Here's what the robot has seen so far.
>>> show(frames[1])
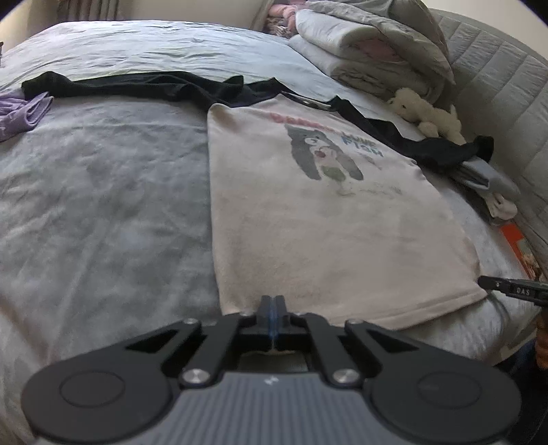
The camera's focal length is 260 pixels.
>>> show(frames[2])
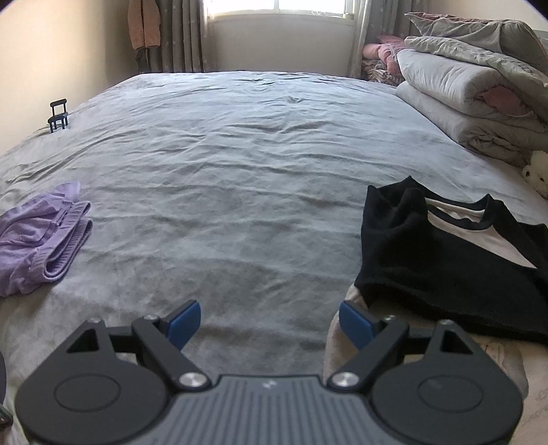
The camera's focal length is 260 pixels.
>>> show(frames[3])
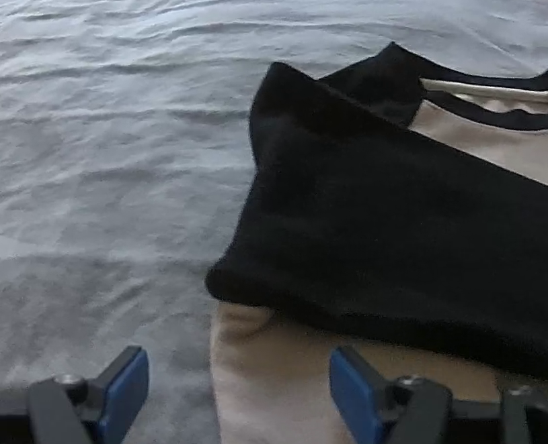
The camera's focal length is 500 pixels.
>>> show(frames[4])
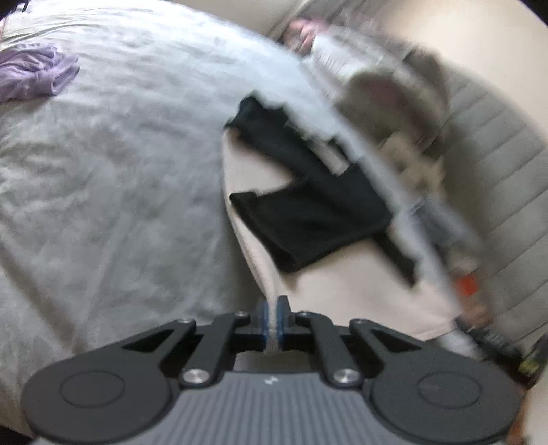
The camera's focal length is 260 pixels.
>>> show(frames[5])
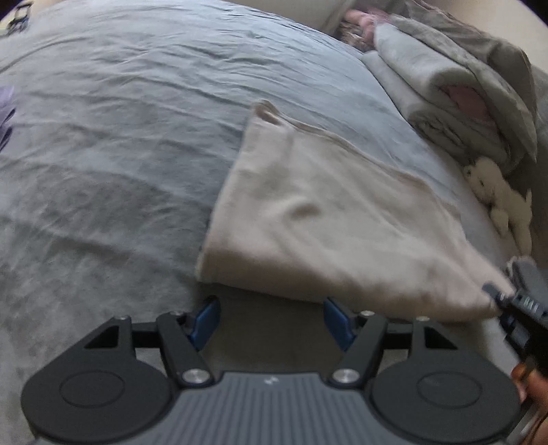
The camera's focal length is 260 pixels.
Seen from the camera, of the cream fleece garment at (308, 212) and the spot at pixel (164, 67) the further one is the spot at pixel (164, 67).
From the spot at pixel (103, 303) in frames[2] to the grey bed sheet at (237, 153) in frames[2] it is 279 mm.
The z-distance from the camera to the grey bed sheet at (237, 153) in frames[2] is 380 mm.
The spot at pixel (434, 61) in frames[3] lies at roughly 348 mm from the camera.
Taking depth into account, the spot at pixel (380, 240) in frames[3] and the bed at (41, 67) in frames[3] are 267 mm apart.
